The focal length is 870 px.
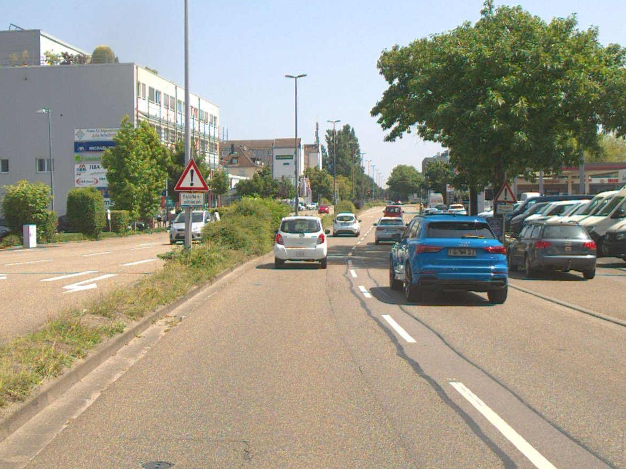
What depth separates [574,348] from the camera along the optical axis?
1070cm

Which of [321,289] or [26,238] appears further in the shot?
[26,238]

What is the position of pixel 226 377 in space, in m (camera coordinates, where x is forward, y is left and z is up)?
(8.32, 0.84, -1.31)

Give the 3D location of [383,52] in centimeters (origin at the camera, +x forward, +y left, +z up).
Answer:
(3760, -305, 752)

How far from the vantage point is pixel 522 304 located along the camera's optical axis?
16075 mm

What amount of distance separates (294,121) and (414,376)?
50663 millimetres

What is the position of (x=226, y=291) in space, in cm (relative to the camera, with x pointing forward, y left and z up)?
(1835, 185, -115)

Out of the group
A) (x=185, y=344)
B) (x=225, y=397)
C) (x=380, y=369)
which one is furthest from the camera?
(x=185, y=344)

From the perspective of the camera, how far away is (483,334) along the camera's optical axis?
38.9 ft

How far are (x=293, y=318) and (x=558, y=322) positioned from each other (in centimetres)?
401

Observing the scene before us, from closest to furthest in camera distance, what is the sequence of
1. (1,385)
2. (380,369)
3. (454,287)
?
(1,385) < (380,369) < (454,287)

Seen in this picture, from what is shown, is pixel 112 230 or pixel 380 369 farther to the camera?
pixel 112 230

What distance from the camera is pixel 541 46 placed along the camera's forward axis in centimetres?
2770

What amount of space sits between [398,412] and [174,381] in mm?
2268

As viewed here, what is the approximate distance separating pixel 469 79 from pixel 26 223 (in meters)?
24.0

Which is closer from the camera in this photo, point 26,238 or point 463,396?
point 463,396

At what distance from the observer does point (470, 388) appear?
8.04 m

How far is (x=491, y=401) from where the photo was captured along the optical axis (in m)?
7.43

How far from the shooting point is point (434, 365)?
928cm

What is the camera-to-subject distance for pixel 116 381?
810 cm

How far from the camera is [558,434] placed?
6298 millimetres

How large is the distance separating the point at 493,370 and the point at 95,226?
4418 cm

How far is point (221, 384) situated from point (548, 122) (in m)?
21.0
